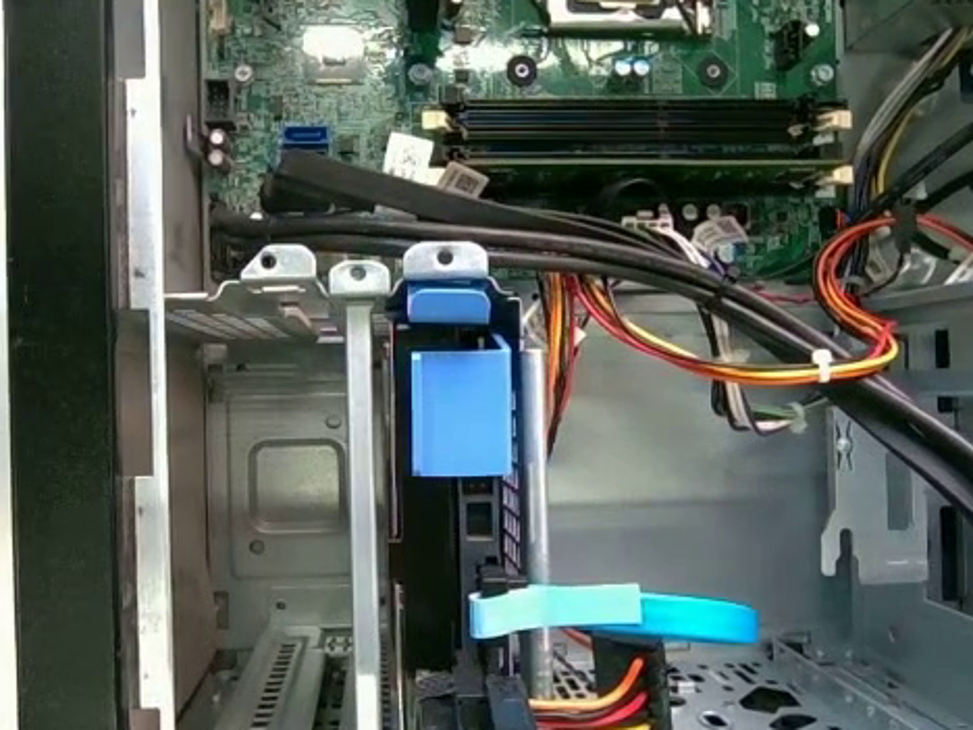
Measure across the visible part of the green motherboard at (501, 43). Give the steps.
Physical span ≈ 24.6 cm
Opposite edges: (202, 43), (836, 43)
Span in pixels = 836 − 202 = 634 px
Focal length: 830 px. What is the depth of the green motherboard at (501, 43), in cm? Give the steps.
Distance = focal length × physical span ÷ span in pixels = 830 × 24.6 ÷ 634 = 32.2 cm
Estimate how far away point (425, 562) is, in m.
0.174
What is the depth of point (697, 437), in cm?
33.3
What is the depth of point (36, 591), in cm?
14.9
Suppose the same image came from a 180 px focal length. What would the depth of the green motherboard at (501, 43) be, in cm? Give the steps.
Distance = focal length × physical span ÷ span in pixels = 180 × 24.6 ÷ 634 = 7.0 cm
